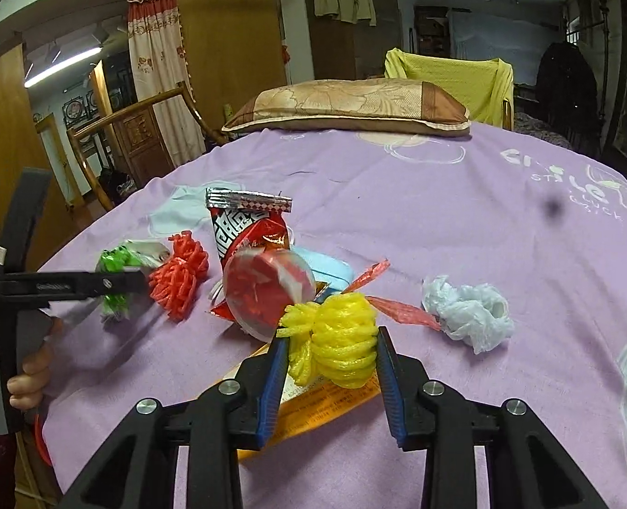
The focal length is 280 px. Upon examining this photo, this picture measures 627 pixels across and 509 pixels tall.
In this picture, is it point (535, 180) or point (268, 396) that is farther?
point (535, 180)

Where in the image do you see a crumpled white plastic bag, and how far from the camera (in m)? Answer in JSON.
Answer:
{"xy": [468, 312], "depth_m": 0.154}

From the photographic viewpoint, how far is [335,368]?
0.108 metres

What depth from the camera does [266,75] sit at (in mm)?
2134

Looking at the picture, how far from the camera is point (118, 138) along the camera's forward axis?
0.825 m

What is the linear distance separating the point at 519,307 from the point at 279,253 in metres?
0.187

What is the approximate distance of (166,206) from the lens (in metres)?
0.396

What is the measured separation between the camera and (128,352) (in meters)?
0.195

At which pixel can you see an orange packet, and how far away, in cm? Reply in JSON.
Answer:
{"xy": [322, 403], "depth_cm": 11.7}

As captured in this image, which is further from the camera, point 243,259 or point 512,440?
point 243,259

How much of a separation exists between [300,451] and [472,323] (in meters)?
0.128

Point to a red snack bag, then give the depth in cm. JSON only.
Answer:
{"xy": [244, 222], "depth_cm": 17.7}

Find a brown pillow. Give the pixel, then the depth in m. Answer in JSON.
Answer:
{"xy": [349, 105], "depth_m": 0.565}

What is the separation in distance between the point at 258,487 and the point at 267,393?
9.6 centimetres

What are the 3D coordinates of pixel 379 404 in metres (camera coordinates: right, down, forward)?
(0.038, 0.089, 0.147)

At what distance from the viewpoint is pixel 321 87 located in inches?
24.03

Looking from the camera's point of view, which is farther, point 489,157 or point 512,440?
point 489,157

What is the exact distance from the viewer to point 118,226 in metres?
0.378

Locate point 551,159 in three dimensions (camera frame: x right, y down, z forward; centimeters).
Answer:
(48.5, -20.5, 40.7)

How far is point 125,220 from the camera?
1.271 feet

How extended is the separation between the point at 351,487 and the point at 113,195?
405.3 centimetres
